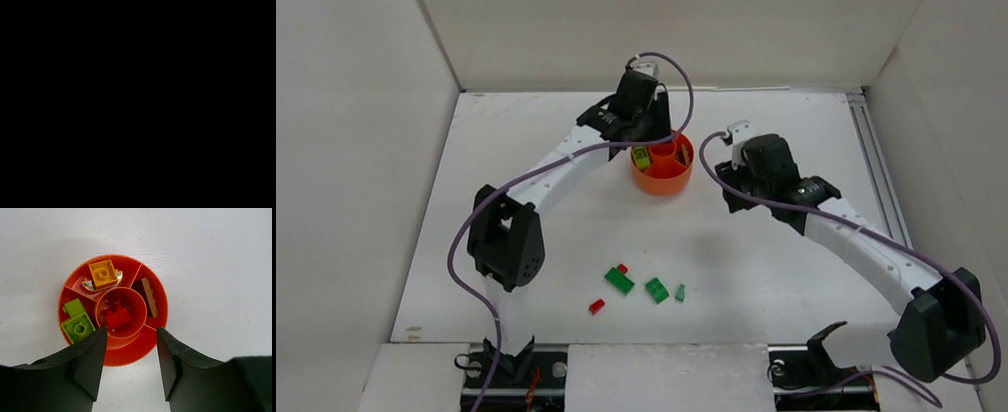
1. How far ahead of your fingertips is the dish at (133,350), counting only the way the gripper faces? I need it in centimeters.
Approximately 3.7 centimeters.
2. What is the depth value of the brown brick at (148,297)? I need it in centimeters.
25.3 centimeters, roughly.
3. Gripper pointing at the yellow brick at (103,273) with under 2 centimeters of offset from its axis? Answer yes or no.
no
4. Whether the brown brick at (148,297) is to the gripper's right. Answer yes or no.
yes
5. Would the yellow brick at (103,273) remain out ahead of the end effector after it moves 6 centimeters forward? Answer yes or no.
yes
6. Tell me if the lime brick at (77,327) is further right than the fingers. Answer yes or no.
no
